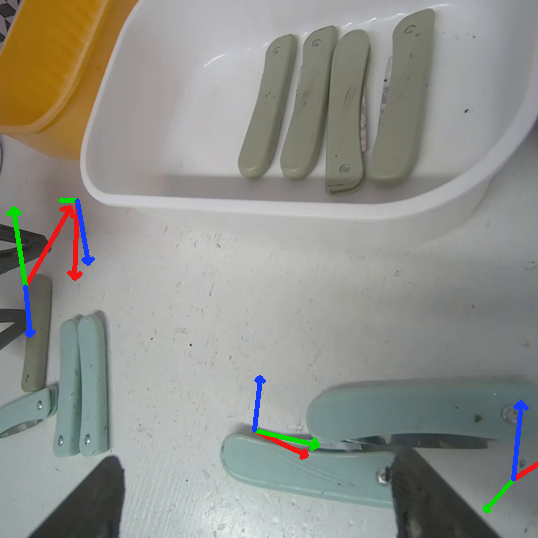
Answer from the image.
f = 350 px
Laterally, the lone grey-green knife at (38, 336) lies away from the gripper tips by 17.0 centimetres to the left.
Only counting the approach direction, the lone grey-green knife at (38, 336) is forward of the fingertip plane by 18.2 centimetres.
